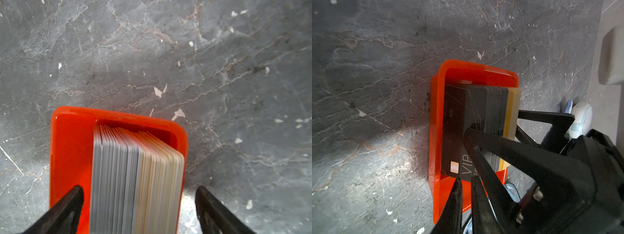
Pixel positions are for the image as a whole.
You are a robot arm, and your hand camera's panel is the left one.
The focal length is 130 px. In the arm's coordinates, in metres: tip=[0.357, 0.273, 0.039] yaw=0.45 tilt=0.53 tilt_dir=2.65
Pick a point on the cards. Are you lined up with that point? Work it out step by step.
Cards: at (134, 172)
Going straight down, the gripper lands at: (138, 192)
Offset right in the image ≈ 0.004 m
Offset up in the image ≈ 0.022 m
Image right, in the arm's axes = (cos(yaw), sin(yaw)) = (cos(0.45), sin(0.45)) = (0.900, 0.435)
Image up, in the arm's axes = (-sin(yaw), cos(yaw)) = (-0.435, 0.900)
Move = offset right * image right + offset up * image up = 0.004 * (0.900, 0.435) + 0.022 * (-0.435, 0.900) = (-0.006, 0.022) m
Goal = tip + move = (0.357, 0.273) + (-0.006, 0.022) = (0.351, 0.295) m
Length of the move = sqrt((-0.006)^2 + 0.022^2) = 0.023 m
Lined up (within 0.02 m)? 0.023 >= 0.02, so no
